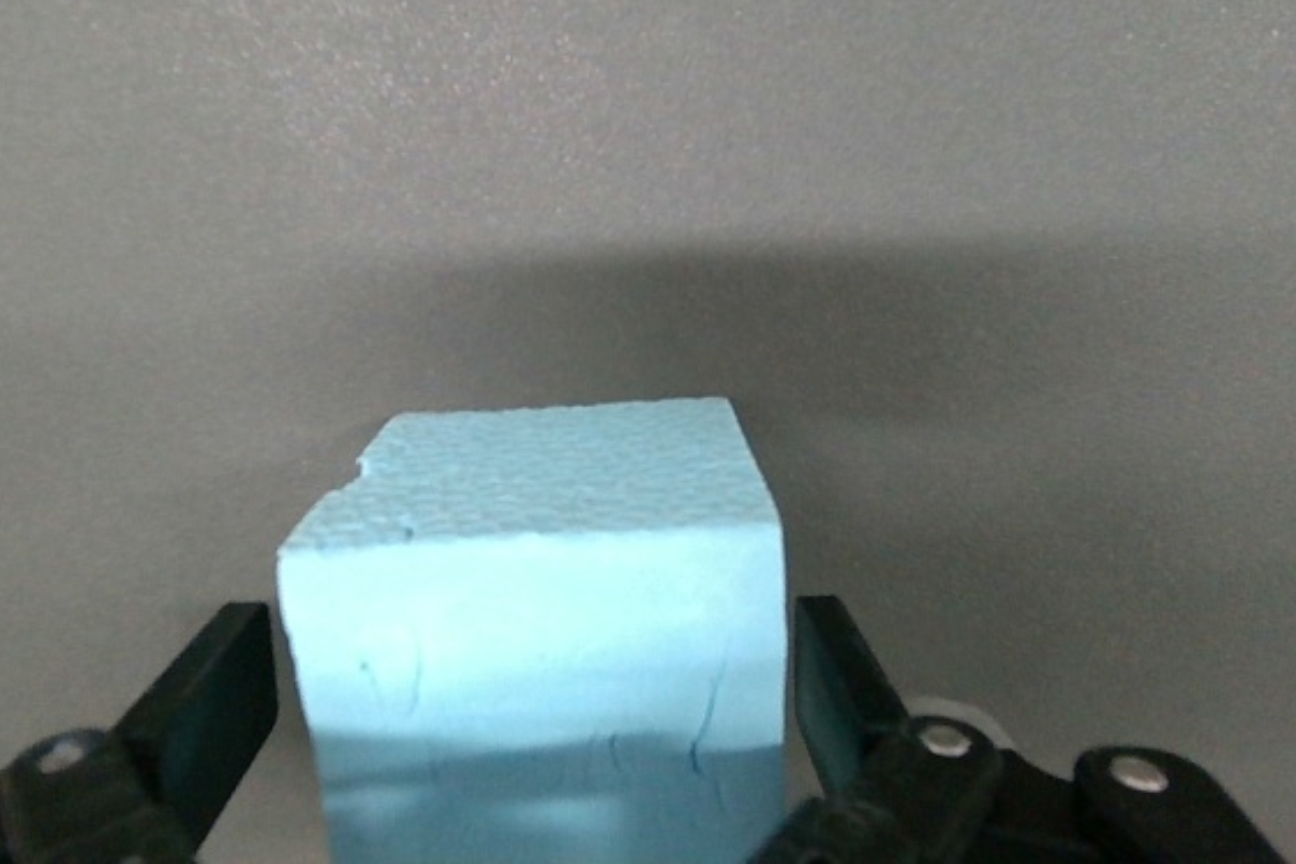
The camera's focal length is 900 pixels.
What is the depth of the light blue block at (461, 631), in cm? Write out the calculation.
True size: about 5.9 cm
Endpoints: (287, 631), (784, 631)
Size in pixels = 784 - 287 = 497 px
Depth = focal length * true size / size in pixels = 900 * 5.9 / 497 = 10.7 cm
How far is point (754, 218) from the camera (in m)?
0.149
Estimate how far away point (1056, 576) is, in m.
0.157
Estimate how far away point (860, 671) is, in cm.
12.4
